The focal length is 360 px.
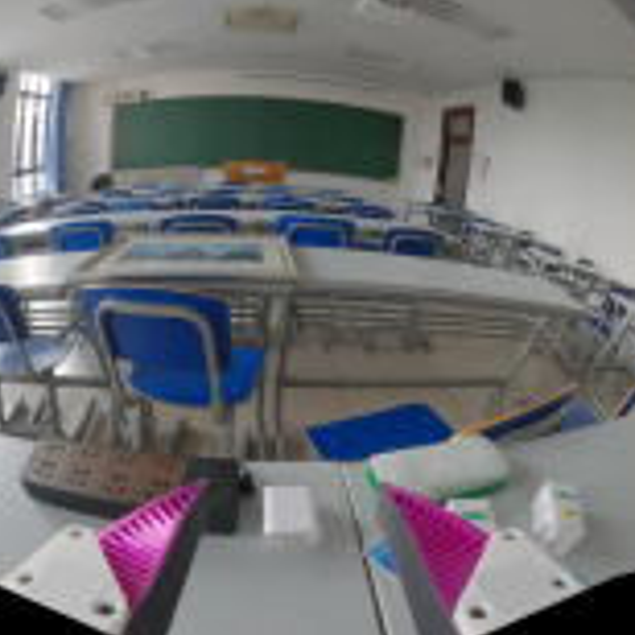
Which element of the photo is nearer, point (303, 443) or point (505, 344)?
point (303, 443)

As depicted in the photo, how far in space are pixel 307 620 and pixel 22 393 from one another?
192.6 cm

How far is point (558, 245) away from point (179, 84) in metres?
6.519

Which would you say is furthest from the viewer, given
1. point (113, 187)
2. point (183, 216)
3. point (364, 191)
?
point (364, 191)

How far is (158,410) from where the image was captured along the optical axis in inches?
57.07

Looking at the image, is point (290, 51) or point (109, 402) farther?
point (290, 51)

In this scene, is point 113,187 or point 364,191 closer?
point 113,187

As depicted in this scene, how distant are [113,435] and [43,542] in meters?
1.186

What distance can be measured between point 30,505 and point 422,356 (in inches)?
87.95

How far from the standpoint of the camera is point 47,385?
0.960 metres

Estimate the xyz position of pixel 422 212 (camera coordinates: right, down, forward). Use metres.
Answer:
(1.498, -1.517, 4.852)

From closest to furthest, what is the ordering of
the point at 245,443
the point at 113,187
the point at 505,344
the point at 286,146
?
the point at 245,443
the point at 505,344
the point at 113,187
the point at 286,146

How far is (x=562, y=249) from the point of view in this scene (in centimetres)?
339.9

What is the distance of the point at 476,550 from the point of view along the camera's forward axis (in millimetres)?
87

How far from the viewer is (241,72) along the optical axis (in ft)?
17.654

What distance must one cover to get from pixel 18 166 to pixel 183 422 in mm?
5627

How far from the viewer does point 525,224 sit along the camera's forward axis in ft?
13.228

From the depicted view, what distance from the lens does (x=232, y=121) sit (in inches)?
224.34

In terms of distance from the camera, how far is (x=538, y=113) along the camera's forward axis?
3417 millimetres

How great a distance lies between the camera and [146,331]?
748mm

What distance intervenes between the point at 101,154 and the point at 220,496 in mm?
7179

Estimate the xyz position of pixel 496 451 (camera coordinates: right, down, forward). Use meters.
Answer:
(0.208, 0.147, 0.355)

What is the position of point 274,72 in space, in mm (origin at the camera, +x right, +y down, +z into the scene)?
(-713, -4598, 5505)
